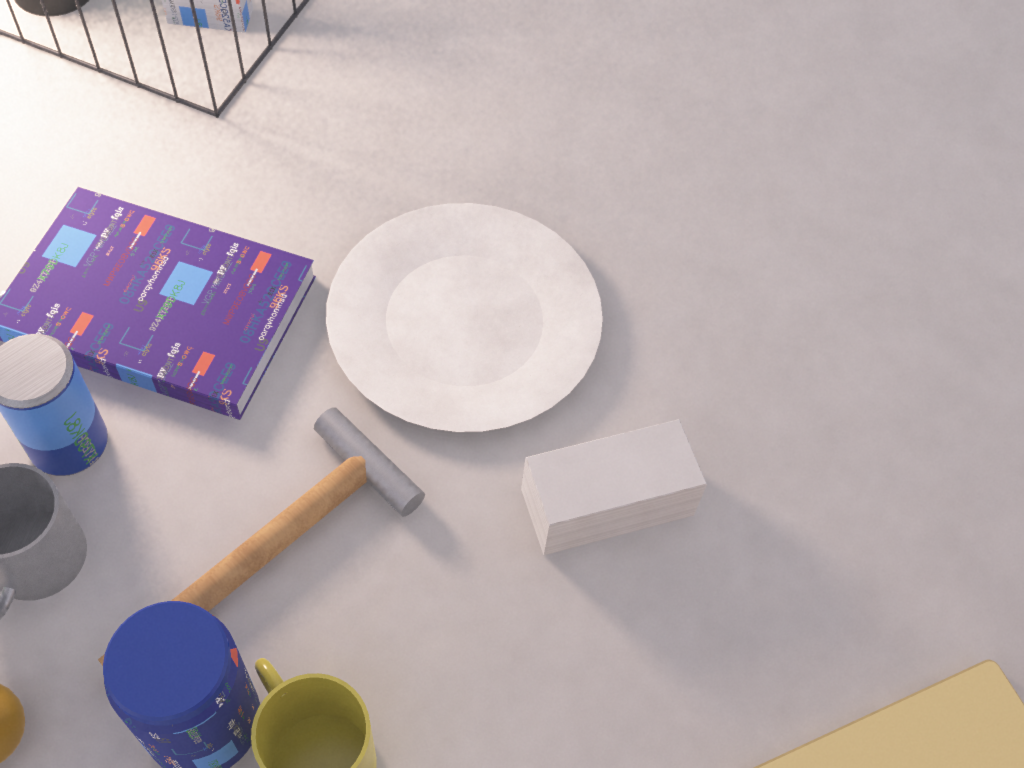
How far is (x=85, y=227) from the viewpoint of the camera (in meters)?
1.111

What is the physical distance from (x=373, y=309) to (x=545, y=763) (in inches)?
16.87

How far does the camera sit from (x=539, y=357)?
1087 mm

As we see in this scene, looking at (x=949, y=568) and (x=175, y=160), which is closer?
(x=949, y=568)

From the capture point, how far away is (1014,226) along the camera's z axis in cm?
120.2

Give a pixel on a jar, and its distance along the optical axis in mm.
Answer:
(181, 686), 779 mm

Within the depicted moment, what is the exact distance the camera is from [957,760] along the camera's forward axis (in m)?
0.915

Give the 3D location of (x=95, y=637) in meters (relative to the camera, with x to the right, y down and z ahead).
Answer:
(-0.323, 0.197, 0.942)

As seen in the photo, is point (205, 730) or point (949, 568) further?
point (949, 568)

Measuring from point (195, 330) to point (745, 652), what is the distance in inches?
21.18

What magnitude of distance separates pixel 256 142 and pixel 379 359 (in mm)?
290

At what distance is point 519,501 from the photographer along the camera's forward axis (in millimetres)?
1020

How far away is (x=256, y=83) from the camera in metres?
1.248

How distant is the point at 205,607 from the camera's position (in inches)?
37.00

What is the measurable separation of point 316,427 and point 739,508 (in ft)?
1.194

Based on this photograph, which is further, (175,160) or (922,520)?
(175,160)

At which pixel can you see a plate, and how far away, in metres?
(464, 317), 1.108 metres

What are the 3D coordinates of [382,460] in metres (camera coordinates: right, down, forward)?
(-0.107, 0.063, 1.005)

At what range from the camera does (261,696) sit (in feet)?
3.035
